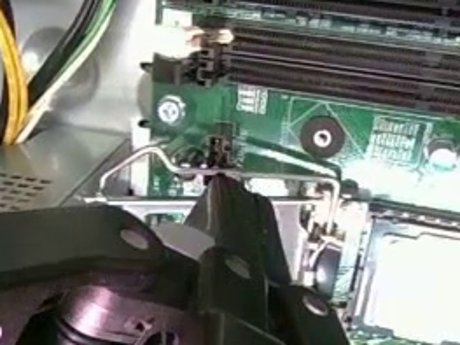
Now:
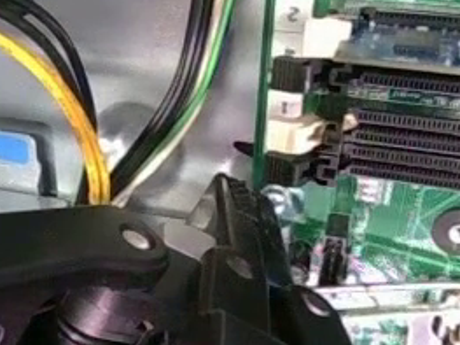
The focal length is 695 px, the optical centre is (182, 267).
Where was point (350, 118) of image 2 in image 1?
[227, 32]
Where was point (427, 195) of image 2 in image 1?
[295, 104]
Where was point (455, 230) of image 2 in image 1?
[319, 135]
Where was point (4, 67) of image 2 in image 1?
out of view
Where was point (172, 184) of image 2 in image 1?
[89, 102]
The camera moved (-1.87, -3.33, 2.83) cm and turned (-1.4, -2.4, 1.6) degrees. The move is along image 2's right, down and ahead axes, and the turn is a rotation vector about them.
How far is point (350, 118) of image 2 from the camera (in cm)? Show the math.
Match in image 1: (227, 32)
Lens distortion: small
Corrected for the turn = (227, 32) rotated by (1.4, 2.4, -1.6) degrees = (250, 10)
Shift in y = 10 − 118 = -108 px
Pixels from centre = 10 − 267 = -257 px
Depth = (focal length × move down − pixels from centre × move ahead) ÷ shift = (695 × (-3.33) − (-257) × 2.83) ÷ (-108) = (-2314.35 − (-727.31)) ÷ (-108) = -1587.04 ÷ (-108) = 14.7 cm
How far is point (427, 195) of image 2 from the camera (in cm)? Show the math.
Match in image 1: (295, 104)
Lens distortion: small
Corrected for the turn = (295, 104) rotated by (1.4, 2.4, -1.6) degrees = (321, 81)
Shift in y = 81 − 195 = -114 px
Pixels from centre = 81 − 267 = -186 px
Depth = (focal length × move down − pixels from centre × move ahead) ÷ shift = (695 × (-3.33) − (-186) × 2.83) ÷ (-114) = (-2314.35 − (-526.38)) ÷ (-114) = -1787.97 ÷ (-114) = 15.7 cm
